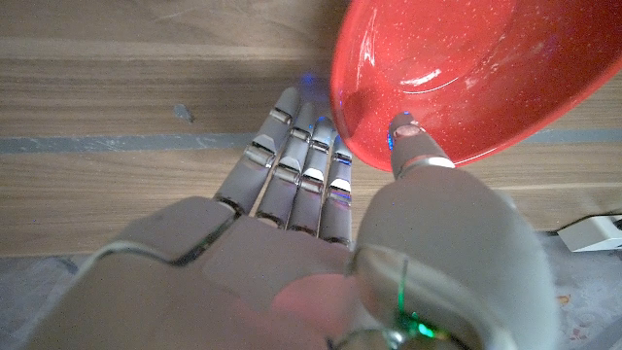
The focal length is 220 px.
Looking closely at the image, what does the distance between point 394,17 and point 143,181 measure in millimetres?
285

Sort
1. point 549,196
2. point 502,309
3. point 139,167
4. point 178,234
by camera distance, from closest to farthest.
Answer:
point 502,309
point 178,234
point 139,167
point 549,196

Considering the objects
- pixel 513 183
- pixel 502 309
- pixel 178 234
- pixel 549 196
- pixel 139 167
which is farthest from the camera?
pixel 549 196

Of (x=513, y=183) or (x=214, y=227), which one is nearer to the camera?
(x=214, y=227)

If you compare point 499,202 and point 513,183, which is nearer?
point 499,202

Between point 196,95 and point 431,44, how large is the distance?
179 millimetres

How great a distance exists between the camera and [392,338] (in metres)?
0.048

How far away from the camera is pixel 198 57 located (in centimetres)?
15.0

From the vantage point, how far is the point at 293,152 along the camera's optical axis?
0.125 m

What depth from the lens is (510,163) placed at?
0.896ft

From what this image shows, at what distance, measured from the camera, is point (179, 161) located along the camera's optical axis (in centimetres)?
22.7

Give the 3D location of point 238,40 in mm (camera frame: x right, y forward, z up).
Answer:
(-51, 144, 87)

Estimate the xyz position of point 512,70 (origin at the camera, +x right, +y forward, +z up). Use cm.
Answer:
(13.8, 15.1, 7.2)

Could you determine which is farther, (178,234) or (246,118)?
(246,118)

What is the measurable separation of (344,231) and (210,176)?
192 millimetres

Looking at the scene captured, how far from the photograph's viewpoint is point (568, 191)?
1.117ft

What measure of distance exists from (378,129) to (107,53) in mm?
194

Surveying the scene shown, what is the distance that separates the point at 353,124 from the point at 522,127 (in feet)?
0.392

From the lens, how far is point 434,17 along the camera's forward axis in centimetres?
13.9

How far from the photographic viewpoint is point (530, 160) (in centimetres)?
27.2

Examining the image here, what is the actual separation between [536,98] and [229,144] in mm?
242

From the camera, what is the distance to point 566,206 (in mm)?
382

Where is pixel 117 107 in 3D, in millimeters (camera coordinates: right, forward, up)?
(-160, 174, 56)
